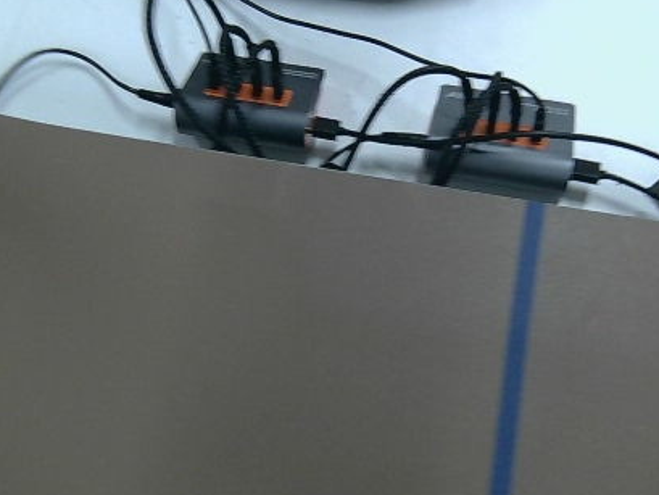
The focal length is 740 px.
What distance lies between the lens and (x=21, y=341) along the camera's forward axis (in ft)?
1.149

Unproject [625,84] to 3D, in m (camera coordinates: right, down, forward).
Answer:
(0.199, -0.109, 0.494)

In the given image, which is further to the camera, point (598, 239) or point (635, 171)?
point (635, 171)

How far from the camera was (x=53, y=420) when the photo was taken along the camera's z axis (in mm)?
339

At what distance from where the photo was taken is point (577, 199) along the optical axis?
1.517 feet

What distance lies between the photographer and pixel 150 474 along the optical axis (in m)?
0.332

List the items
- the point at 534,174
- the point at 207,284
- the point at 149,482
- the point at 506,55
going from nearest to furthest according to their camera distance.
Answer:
1. the point at 149,482
2. the point at 207,284
3. the point at 534,174
4. the point at 506,55

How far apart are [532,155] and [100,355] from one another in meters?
0.272

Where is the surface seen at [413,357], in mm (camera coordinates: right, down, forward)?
(39, 51, 344)

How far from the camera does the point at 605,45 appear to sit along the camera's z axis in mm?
506

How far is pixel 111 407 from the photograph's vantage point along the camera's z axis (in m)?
0.341

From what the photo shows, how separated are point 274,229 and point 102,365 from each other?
102 mm

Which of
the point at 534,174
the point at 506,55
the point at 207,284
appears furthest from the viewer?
the point at 506,55

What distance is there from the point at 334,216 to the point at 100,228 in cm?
11.4

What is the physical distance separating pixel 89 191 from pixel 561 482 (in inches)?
10.33

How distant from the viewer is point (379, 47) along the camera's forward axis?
0.509 m

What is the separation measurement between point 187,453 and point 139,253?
98mm

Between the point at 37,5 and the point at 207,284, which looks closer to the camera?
the point at 207,284

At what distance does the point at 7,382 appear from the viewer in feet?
1.131

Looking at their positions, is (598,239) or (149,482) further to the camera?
(598,239)

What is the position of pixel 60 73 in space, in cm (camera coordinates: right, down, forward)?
(-18.3, -11.8, 51.4)

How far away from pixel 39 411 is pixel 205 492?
0.277 feet

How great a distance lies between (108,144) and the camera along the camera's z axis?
0.378m
